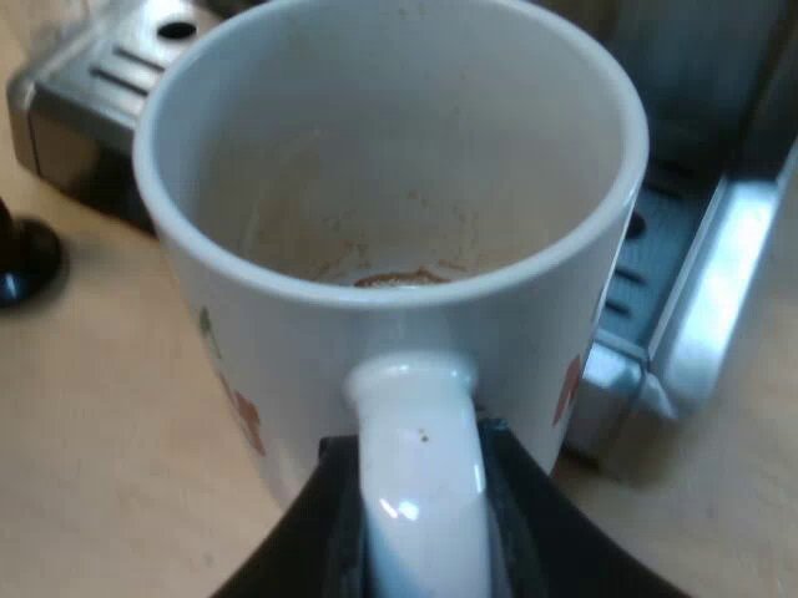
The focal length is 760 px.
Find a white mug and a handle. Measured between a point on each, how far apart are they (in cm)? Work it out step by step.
White mug: pixel (389, 186), depth ≈ 17.8 cm
Handle: pixel (422, 470), depth ≈ 9.4 cm
Offset in the image plane ≈ 5.0 cm
Depth offset = 17.8 - 9.4 = 8.4 cm
Straight-line distance = sqrt(offset in the image plane^2 + depth offset^2) = sqrt(5.0^2 + 8.4^2) = 9.8 cm
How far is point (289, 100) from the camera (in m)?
0.152
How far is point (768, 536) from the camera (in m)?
0.298
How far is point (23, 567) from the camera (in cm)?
28.1
